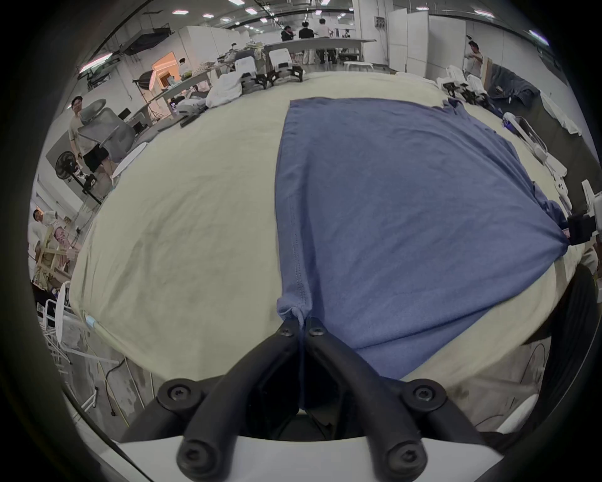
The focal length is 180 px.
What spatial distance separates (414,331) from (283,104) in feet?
1.702

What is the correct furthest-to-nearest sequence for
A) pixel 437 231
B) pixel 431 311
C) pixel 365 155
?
1. pixel 365 155
2. pixel 437 231
3. pixel 431 311

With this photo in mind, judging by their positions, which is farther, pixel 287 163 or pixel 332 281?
pixel 287 163

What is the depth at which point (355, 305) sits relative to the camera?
0.389ft

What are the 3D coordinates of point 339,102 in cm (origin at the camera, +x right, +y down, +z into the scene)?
(8.6, -31.0, 31.3)

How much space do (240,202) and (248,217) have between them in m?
0.030

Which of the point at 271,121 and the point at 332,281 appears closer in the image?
the point at 332,281

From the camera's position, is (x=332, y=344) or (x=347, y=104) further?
(x=347, y=104)

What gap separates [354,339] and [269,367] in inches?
2.72

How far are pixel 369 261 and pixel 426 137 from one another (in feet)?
0.840

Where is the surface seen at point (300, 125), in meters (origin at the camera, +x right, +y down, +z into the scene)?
(-0.001, -0.199, 0.266)

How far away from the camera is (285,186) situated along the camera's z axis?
0.188 m

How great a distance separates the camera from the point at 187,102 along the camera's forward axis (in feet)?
1.621

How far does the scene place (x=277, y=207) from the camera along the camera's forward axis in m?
0.179

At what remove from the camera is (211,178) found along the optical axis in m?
0.233

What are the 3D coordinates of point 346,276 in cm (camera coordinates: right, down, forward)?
(3.4, 2.7, 13.0)

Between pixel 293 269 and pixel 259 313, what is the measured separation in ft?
0.144

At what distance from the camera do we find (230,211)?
0.189m

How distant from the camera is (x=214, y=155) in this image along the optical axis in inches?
10.71

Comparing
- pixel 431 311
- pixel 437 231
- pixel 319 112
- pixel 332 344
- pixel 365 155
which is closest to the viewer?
pixel 332 344

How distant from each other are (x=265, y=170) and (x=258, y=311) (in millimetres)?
172

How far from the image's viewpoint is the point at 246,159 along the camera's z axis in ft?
0.791

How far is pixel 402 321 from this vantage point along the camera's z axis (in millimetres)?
106
